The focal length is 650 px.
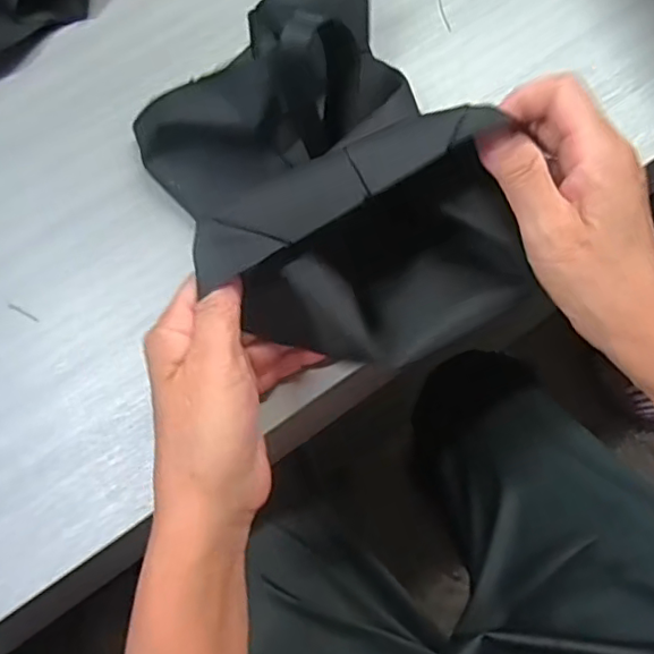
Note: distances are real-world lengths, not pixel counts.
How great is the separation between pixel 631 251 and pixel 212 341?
188 millimetres

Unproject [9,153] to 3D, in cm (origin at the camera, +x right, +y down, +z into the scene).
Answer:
(-19.7, -10.8, 41.5)

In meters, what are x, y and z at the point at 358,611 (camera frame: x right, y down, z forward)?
(0.022, 0.198, 0.452)

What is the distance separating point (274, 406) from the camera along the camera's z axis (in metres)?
0.361

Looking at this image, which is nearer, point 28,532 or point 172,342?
point 172,342

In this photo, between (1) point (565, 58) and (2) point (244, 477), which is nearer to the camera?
(2) point (244, 477)

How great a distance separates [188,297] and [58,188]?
15.3 cm

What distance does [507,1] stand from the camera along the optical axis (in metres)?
0.431

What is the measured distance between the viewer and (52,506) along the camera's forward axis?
0.355m

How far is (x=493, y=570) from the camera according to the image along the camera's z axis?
0.487 metres

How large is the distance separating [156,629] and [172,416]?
91 millimetres

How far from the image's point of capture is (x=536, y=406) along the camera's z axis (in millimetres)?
562

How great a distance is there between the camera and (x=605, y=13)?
1.389 feet

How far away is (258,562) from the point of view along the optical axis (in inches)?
17.19

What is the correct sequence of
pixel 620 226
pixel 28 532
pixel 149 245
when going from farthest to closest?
pixel 149 245
pixel 28 532
pixel 620 226

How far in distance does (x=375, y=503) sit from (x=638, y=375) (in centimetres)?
79.5

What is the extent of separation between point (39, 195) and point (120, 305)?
9.0cm

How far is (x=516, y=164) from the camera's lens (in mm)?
291

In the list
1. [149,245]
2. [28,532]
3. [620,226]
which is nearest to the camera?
[620,226]

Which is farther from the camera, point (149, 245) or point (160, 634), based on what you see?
point (149, 245)

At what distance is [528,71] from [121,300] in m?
0.292

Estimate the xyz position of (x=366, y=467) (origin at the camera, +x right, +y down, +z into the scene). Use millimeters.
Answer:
(64, 227, 1048)

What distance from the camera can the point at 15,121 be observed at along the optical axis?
421 mm
